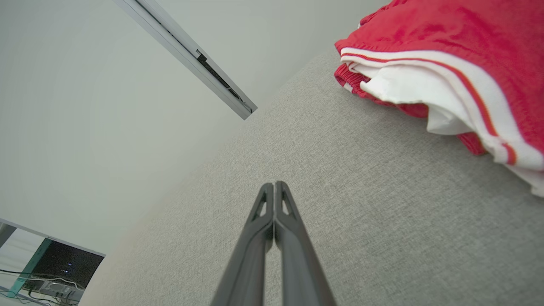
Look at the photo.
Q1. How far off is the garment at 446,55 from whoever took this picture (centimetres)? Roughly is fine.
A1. 12 centimetres

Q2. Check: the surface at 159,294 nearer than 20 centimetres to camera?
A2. No

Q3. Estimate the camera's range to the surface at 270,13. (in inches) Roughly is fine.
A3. 23 inches

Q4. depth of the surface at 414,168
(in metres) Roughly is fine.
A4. 0.15 metres

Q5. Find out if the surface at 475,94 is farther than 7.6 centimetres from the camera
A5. Yes

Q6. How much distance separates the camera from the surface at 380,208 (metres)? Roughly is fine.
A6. 0.15 metres

